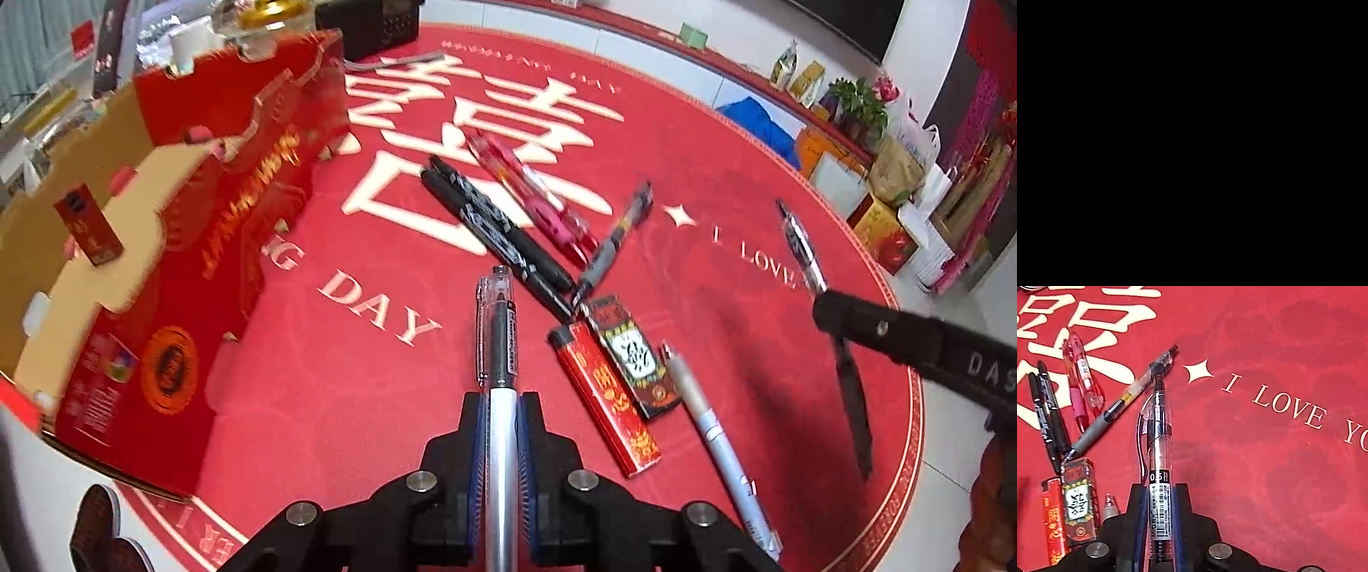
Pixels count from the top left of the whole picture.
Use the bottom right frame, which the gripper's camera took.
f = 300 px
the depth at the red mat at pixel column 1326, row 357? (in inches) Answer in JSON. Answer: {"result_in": 9.1}
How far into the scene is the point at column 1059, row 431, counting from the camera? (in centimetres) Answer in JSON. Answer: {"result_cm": 23.2}
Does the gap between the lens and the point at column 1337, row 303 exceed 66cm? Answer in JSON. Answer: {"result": false}
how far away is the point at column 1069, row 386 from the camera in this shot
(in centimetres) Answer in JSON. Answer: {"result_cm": 26.0}
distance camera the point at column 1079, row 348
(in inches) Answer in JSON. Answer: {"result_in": 11.2}
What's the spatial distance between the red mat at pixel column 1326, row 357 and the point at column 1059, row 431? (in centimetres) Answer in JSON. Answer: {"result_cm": 23.5}
